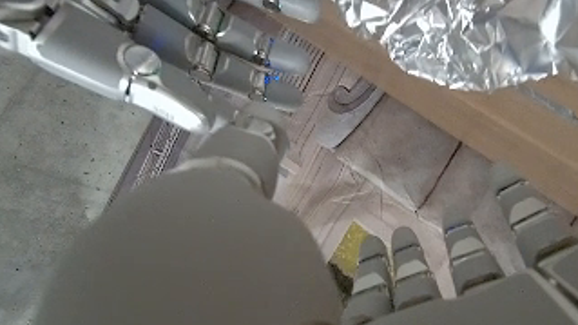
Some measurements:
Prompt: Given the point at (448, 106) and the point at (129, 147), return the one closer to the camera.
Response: the point at (448, 106)

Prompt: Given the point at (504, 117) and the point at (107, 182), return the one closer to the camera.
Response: the point at (504, 117)

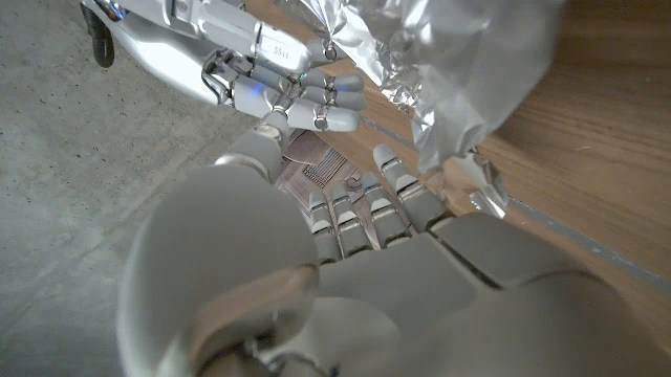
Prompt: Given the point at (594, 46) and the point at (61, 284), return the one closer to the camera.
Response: the point at (594, 46)

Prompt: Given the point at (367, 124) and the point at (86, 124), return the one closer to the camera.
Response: the point at (367, 124)

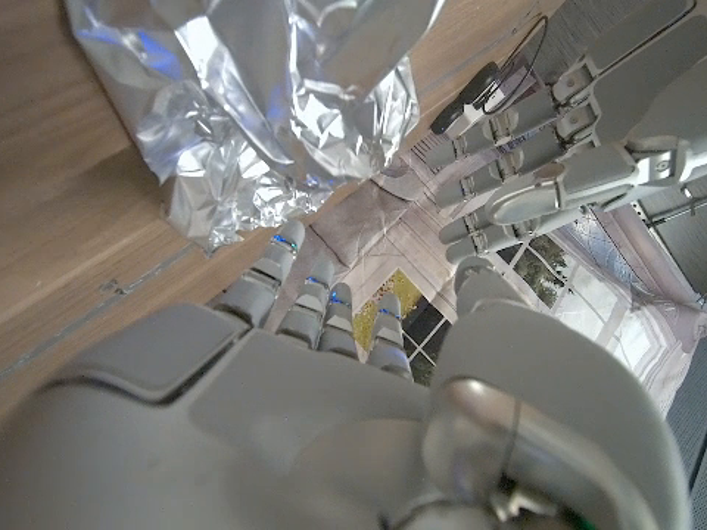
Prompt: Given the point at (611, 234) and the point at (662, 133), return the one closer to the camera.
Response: the point at (662, 133)

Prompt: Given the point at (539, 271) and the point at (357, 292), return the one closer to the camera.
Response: the point at (357, 292)

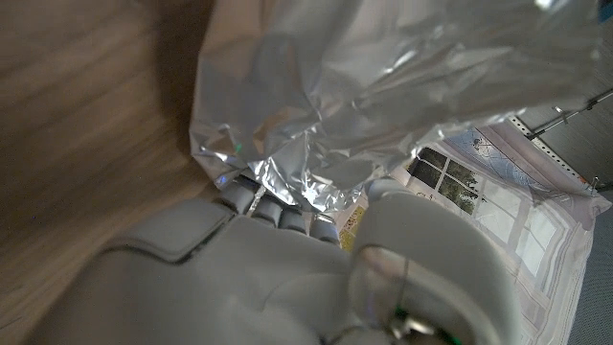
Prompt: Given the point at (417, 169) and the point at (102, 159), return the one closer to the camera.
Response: the point at (102, 159)

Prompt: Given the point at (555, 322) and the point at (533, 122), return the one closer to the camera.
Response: the point at (555, 322)

